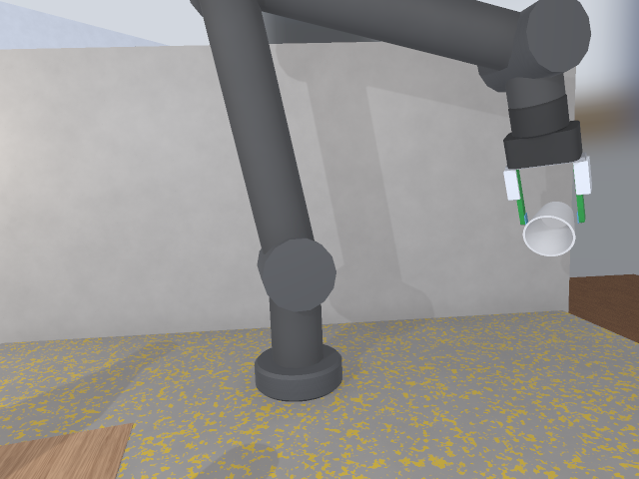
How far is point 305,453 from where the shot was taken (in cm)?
40.6

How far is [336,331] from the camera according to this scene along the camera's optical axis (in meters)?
0.76

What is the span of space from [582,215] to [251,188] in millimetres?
483

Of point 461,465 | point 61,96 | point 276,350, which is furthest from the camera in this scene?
point 61,96

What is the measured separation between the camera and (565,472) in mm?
364

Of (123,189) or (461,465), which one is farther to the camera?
(123,189)

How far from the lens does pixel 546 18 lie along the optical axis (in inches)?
19.01

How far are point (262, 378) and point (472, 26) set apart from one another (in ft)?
1.69

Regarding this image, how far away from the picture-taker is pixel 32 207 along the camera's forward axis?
74.5cm

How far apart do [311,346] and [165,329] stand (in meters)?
0.39

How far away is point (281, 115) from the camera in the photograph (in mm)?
499

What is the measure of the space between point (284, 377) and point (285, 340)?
0.05 metres

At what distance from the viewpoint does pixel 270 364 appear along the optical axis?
0.54 metres

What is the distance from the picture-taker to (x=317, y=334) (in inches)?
21.00

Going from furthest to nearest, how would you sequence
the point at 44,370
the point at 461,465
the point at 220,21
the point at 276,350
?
the point at 44,370 > the point at 276,350 > the point at 220,21 > the point at 461,465

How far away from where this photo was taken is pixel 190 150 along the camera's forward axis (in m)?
0.75

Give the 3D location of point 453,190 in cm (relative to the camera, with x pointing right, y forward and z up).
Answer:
(26.4, 78.8, 9.7)

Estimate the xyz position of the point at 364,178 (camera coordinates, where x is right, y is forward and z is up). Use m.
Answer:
(0.088, 0.775, 0.119)

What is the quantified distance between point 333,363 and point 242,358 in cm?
18.7

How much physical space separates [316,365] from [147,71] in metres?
0.60

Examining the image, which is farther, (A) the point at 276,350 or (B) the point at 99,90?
(B) the point at 99,90

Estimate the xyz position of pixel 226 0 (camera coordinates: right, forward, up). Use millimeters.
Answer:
(-107, 461, 275)

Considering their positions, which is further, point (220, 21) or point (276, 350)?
point (276, 350)
